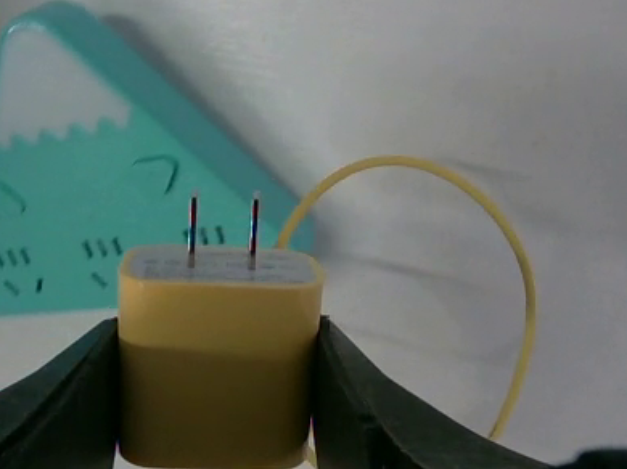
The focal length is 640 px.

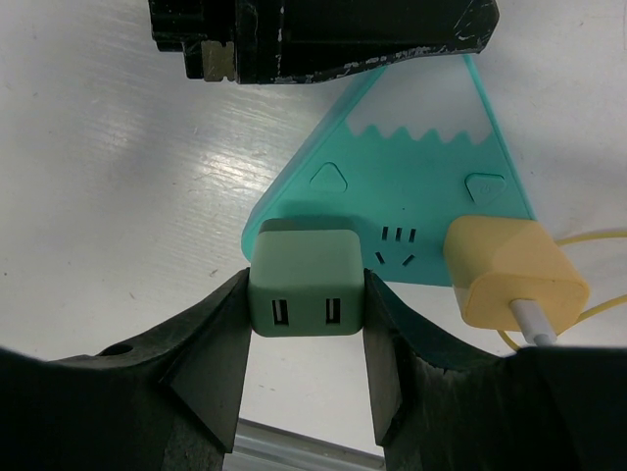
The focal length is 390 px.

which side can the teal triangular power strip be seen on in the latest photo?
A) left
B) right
B)
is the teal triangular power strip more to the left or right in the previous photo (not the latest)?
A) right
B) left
B)
